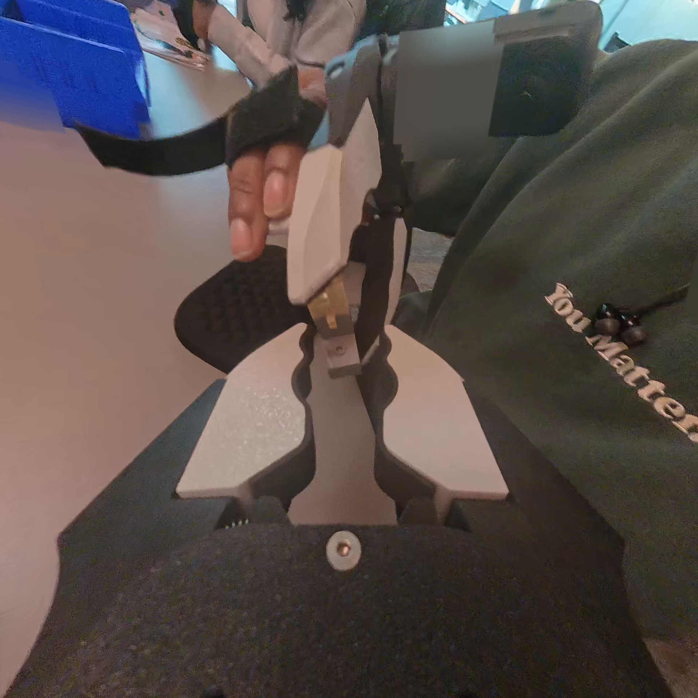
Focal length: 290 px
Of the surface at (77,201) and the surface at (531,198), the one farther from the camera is the surface at (77,201).
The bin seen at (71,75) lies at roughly 14.1 in from the camera.
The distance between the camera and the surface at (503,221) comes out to 11.3 in.
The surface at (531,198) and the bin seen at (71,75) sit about 21.7 in from each other.
